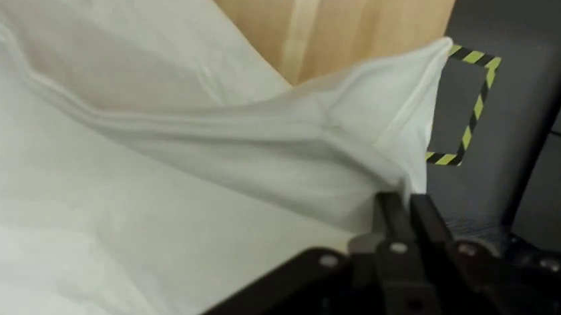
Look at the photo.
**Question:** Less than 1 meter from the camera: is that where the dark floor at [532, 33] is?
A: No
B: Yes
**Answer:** A

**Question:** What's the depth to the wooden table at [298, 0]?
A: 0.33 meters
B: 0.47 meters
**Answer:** B

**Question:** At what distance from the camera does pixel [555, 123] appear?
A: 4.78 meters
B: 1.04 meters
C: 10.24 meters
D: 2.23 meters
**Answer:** D

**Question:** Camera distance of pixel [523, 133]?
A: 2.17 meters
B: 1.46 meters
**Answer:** A

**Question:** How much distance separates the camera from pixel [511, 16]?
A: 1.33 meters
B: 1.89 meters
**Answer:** B

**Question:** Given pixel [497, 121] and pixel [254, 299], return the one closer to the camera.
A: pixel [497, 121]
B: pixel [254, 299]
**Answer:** B

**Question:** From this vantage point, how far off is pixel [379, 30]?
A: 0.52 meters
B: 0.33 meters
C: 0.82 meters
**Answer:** A

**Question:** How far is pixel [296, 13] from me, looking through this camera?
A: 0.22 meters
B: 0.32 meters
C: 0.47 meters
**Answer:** C

